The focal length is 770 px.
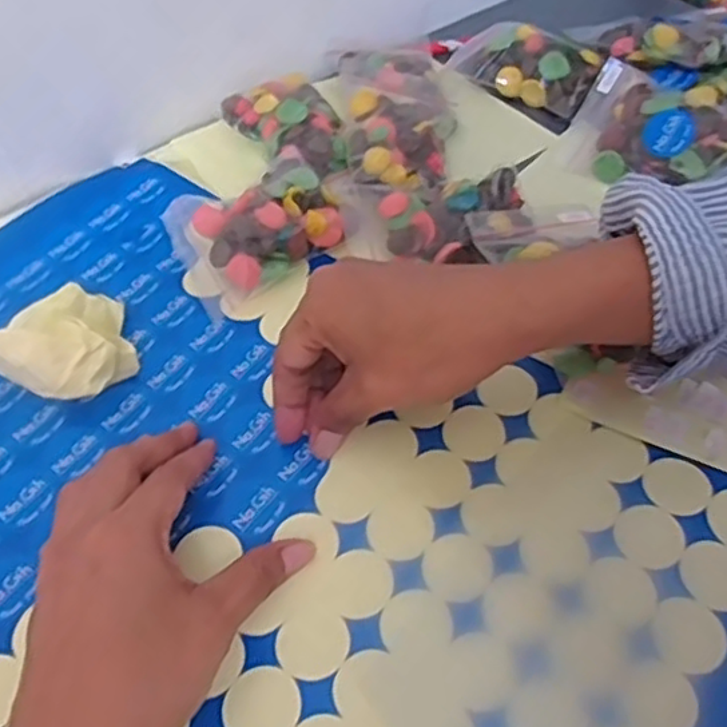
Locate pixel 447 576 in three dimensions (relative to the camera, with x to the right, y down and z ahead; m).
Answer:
(0.036, 0.091, 0.330)

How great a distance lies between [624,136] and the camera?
47.0cm

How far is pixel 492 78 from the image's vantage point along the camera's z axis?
0.54m

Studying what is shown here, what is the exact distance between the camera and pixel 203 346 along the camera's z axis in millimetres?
413

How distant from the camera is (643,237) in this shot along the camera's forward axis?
0.31 metres

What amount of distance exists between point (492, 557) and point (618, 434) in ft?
0.29

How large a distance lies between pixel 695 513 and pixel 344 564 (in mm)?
157

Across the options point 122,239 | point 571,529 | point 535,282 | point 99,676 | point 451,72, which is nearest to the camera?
point 99,676

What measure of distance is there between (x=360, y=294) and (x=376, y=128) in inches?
7.74

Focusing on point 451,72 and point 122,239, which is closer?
point 122,239

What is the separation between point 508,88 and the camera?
53.5 cm

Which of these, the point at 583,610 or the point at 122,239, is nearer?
the point at 583,610

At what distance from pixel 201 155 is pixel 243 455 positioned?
0.25 m

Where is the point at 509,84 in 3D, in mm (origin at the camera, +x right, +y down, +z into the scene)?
(104, -199, 533)

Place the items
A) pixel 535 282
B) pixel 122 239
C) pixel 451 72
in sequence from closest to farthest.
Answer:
pixel 535 282 < pixel 122 239 < pixel 451 72

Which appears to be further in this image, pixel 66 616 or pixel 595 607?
pixel 595 607

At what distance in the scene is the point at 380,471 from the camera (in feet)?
1.19

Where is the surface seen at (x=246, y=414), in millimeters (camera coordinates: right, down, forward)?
(-58, 25, 388)

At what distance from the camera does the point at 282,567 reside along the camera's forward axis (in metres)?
0.33

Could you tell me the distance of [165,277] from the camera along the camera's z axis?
1.462ft

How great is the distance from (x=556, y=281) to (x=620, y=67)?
0.859 ft

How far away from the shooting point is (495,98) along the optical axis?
1.777 feet

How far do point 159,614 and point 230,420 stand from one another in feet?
0.41
